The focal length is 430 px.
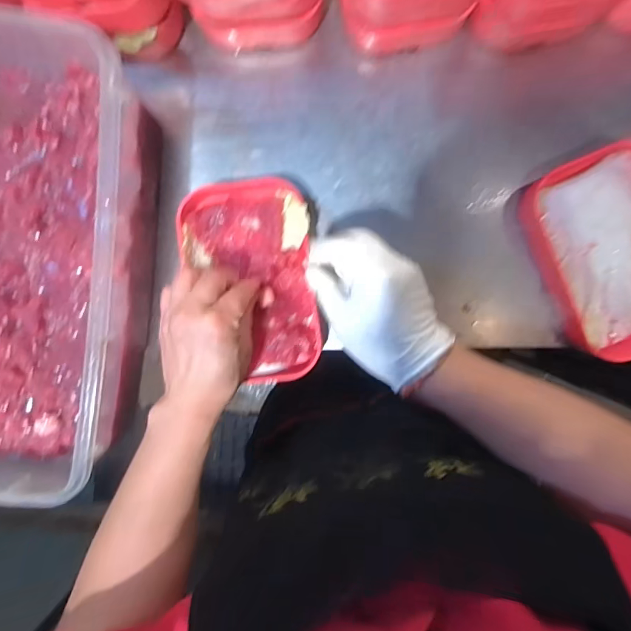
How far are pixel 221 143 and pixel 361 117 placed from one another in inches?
5.61

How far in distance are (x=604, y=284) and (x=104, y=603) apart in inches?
19.39

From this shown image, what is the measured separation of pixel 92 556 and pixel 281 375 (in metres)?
0.205

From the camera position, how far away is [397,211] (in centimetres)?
43.1

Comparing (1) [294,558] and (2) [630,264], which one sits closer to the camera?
(1) [294,558]

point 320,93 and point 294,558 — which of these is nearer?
point 294,558

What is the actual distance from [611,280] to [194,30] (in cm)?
47.0

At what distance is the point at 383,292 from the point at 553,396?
0.454 ft

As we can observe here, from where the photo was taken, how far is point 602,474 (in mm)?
270

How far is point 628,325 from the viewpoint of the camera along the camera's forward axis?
40.7cm

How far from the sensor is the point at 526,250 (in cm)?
42.9

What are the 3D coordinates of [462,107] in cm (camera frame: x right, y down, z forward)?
(14.6, -20.7, 42.6)

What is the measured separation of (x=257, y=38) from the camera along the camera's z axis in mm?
409

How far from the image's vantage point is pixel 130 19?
376mm

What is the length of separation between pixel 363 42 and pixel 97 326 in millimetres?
354

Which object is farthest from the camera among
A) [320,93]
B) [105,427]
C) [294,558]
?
[320,93]

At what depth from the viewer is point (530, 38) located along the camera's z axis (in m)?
0.405

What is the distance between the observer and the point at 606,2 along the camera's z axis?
1.198 feet

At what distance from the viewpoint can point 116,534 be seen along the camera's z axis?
12.33 inches

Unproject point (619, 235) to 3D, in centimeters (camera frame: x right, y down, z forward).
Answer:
(27.8, -7.4, 39.2)

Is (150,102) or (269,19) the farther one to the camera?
(150,102)

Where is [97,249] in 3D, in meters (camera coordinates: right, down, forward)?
(-0.162, -0.050, 0.318)

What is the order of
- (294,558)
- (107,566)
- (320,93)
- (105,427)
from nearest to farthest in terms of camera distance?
(294,558)
(107,566)
(105,427)
(320,93)
